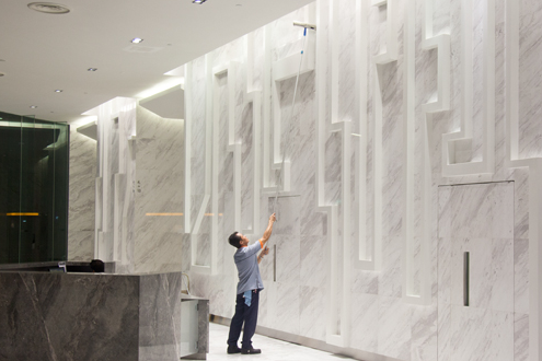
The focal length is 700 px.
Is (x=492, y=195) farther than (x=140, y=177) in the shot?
No

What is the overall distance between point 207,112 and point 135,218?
3.70 metres

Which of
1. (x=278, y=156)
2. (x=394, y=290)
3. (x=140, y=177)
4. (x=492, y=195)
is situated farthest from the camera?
(x=140, y=177)

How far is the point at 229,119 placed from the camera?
38.1 feet

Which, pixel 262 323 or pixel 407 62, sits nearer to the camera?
pixel 407 62

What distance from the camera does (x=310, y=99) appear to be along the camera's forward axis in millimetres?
9666

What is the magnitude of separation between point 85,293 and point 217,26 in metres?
3.99

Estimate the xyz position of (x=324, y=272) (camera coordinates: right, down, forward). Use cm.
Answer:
(71, 122, 915)

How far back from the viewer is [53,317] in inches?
300

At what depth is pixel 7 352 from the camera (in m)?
7.81

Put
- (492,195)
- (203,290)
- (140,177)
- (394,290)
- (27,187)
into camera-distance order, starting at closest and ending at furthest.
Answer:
(492,195) → (394,290) → (203,290) → (140,177) → (27,187)

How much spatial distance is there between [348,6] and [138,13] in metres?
2.64

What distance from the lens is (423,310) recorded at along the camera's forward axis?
7356 millimetres

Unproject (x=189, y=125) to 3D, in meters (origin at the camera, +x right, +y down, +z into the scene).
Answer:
(-1.49, -1.02, 13.04)

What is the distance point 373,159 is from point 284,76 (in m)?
2.60

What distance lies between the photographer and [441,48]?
7.14 m

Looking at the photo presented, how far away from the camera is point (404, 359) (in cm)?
762

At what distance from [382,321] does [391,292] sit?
0.38 metres

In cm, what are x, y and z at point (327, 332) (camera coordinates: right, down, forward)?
(73, 194, 887)

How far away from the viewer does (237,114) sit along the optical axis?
455 inches

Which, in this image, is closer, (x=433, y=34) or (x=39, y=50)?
(x=433, y=34)

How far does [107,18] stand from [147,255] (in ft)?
22.3

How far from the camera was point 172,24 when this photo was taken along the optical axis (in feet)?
30.8
